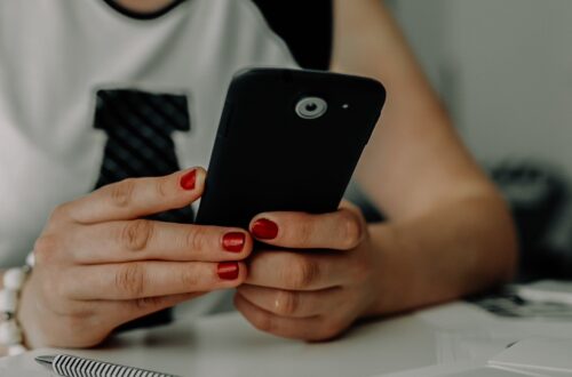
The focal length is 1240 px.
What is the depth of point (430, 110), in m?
0.825
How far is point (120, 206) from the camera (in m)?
0.576
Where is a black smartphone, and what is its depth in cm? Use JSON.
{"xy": [287, 144], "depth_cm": 55.8}
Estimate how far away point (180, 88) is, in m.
0.777
